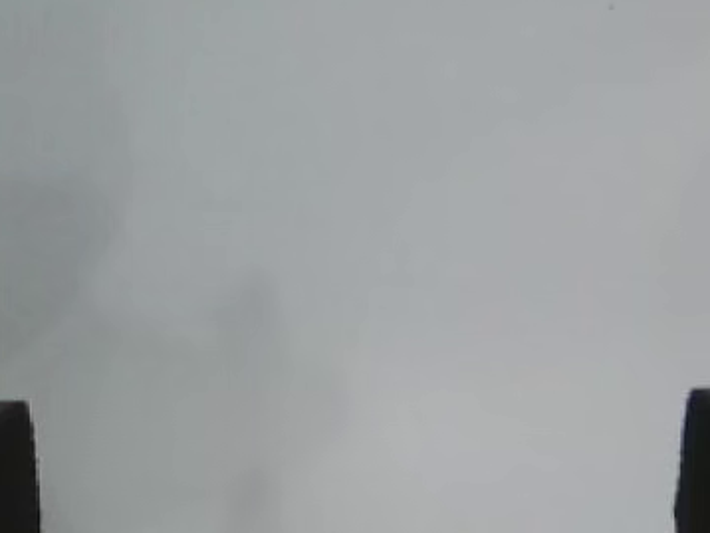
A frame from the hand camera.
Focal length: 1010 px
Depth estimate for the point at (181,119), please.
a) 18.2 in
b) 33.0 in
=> a)
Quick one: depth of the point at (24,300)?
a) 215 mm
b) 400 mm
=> b)
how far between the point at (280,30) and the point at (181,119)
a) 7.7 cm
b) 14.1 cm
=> a)
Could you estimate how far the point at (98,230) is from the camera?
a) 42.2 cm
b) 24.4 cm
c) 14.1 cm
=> a)
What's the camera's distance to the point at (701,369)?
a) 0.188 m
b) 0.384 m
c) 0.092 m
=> b)
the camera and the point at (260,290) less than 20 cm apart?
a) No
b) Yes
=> a)
